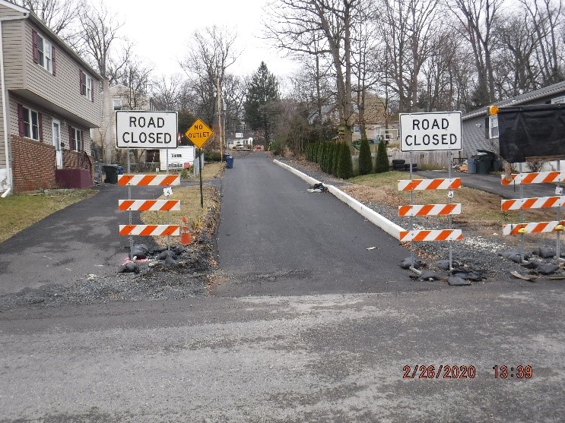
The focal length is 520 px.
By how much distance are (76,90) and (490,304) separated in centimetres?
2333

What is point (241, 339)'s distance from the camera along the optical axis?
18.2 ft

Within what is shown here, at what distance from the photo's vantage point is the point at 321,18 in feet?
99.8

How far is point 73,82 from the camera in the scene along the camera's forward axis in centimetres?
2456

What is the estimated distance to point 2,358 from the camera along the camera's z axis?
16.7 ft

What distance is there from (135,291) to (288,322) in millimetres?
2902

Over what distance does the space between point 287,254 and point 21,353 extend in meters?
6.06

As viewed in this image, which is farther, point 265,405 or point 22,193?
point 22,193

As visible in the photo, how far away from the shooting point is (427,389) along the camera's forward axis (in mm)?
4202

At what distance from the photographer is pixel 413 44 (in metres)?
42.8

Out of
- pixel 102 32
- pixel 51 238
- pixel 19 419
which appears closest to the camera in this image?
pixel 19 419

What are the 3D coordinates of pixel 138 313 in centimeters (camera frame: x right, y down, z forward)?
(-186, 131, 674)

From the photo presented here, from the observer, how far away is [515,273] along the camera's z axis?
827cm

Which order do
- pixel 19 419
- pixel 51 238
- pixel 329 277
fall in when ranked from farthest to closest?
pixel 51 238, pixel 329 277, pixel 19 419

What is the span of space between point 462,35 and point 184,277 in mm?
43766

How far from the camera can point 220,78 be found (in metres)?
63.8

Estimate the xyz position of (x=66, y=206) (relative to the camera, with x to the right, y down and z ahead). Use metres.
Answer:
(-6.88, -0.14, 16.66)

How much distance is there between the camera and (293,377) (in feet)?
14.7

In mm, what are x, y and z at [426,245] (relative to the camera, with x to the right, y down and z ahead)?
(3009, 713, 10928)

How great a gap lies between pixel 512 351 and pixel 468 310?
4.88ft

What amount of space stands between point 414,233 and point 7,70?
15.9 m

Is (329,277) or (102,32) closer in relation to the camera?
(329,277)
